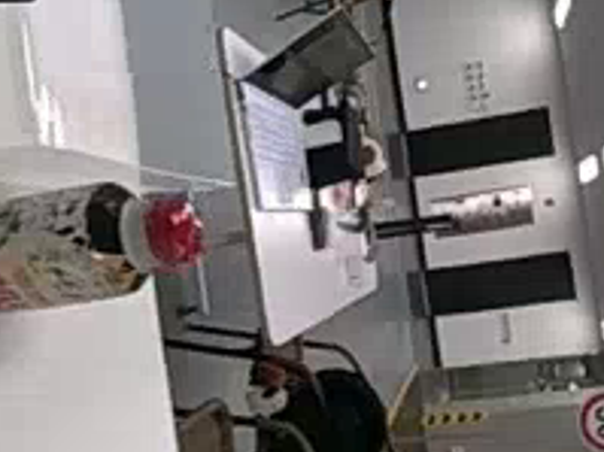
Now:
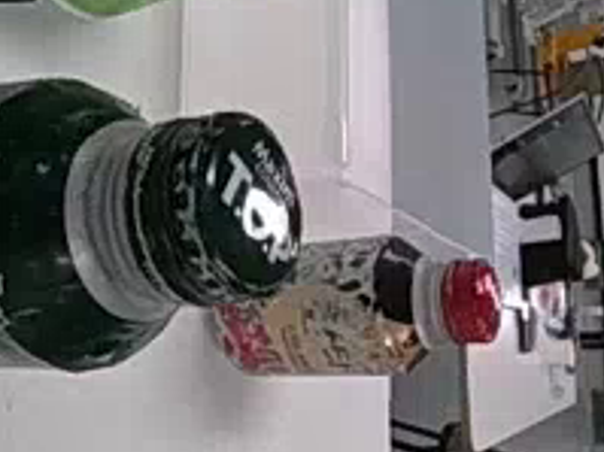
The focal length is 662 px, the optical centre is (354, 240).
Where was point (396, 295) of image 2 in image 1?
[105, 234]
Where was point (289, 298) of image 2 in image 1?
[16, 246]
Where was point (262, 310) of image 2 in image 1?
out of view
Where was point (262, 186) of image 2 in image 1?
out of view
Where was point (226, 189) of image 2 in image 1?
out of view
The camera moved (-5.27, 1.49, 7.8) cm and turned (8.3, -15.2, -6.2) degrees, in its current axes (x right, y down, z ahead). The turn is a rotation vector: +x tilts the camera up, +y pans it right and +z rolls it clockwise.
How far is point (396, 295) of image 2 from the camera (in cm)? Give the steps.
Same point in image 1: (105, 234)
Lens distortion: small
Without the rotation = (105, 234) rotated by (-8.3, 15.2, 6.2) degrees = (287, 312)
Shift in x = 287 − 396 = -109 px
Pixels from centre = 287 − 354 = -67 px
Depth = (focal length × move right − pixels from centre × move ahead) / shift = (662 × (-5.27) − (-67) × 7.8) / (-109) = (-3488.74 − (-522.6)) / (-109) = -2966.14 / (-109) = 27.2 cm
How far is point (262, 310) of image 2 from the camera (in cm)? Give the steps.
Same point in image 1: out of view, so can't triangulate
Estimated depth ≈ 29.2 cm
